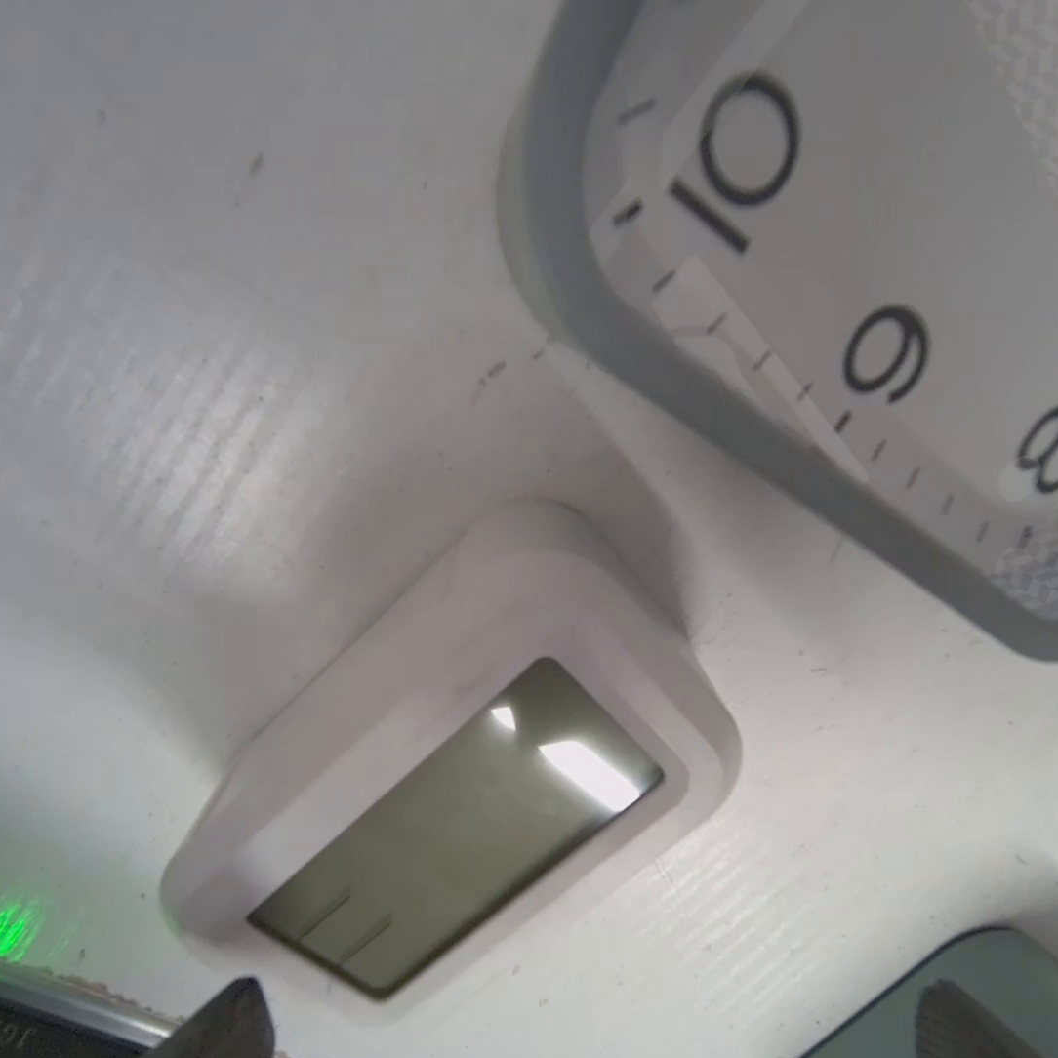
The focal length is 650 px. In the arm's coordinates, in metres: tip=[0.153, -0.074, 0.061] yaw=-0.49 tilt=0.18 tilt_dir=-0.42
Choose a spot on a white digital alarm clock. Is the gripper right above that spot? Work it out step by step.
White digital alarm clock: at (451, 801)
Going straight down, the gripper lands at: (518, 874)
Gap right in the image ≈ -0.011 m
Gap up in the image ≈ 0.016 m
Image right, in the arm's axes = (cos(yaw), sin(yaw)) = (cos(-0.49), sin(-0.49)) = (0.882, -0.471)
Image up, in the arm's axes = (-sin(yaw), cos(yaw)) = (0.471, 0.882)
Move = gap right × image right + gap up × image up = -0.011 × (0.882, -0.471) + 0.016 × (0.471, 0.882) = (-0.002, 0.019) m
New position = tip + move = (0.153, -0.074) + (-0.002, 0.019) = (0.151, -0.055) m
Length of the move = √((-0.002)² + 0.019²) = 0.019 m
Lined up (within 0.02 m)? 0.019 < 0.02, so yes
